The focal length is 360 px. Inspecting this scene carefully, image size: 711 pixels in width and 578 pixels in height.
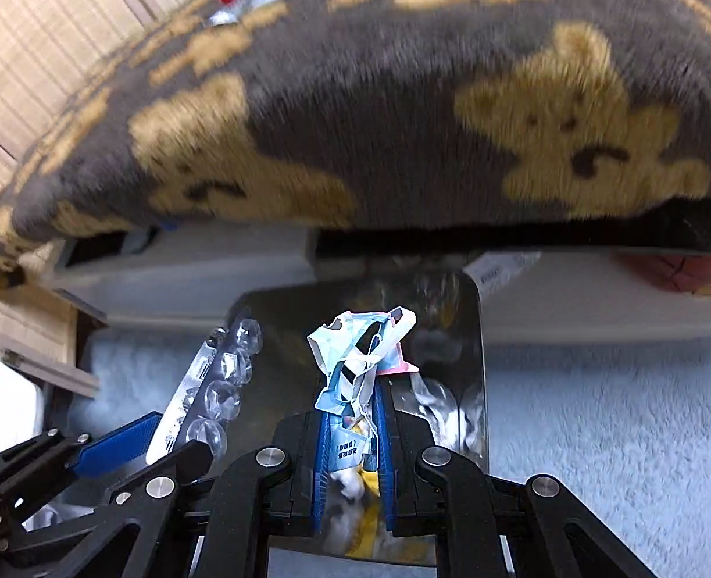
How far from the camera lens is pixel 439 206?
0.180m

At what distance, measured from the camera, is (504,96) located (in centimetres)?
11.2

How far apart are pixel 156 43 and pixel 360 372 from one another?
408 mm

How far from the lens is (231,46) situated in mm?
160

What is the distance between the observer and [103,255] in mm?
381

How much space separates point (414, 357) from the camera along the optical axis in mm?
224

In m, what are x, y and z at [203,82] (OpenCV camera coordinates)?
(-0.074, -0.103, 0.145)

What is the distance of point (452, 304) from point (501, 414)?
0.798 ft

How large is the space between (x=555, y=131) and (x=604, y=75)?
3.5 cm

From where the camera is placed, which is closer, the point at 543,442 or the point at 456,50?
the point at 456,50

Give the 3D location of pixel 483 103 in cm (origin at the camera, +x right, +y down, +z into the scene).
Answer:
(4.9, -7.1, 11.7)

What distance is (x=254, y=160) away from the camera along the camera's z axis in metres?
0.161

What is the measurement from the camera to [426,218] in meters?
0.192

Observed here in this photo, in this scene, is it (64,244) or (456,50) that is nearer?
(456,50)

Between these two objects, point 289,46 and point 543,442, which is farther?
point 543,442

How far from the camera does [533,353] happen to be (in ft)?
1.353

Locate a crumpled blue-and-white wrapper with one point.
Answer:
(361, 350)

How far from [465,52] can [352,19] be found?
6.1cm
